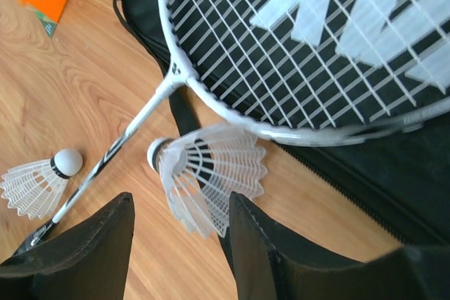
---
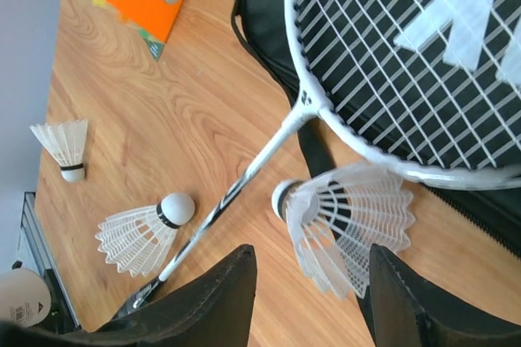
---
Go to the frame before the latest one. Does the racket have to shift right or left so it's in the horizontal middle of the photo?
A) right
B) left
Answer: B) left
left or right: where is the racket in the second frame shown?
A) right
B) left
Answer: A) right
